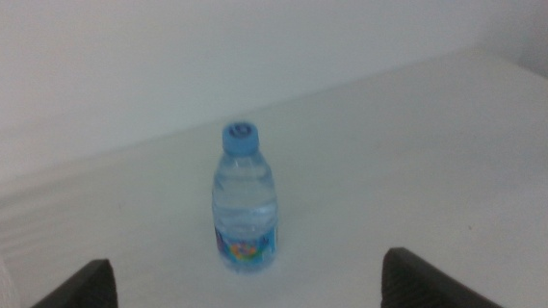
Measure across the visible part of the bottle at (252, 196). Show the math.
Physical size: about 6.3 cm
Opposite edges: (212, 198), (276, 195)
Size in pixels = sqrt((276 - 212)^2 + (198 - 195)^2) = 64 px
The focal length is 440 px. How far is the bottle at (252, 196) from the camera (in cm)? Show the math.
Distance from the camera = focal length * physical size / size in pixels = 440 * 6.3 / 64 = 43.3 cm
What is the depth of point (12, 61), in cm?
53.4
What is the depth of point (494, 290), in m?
0.425
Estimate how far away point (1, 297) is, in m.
0.385
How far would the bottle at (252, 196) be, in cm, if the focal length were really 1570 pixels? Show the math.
Distance from the camera = focal length * physical size / size in pixels = 1570 * 6.3 / 64 = 154.5 cm
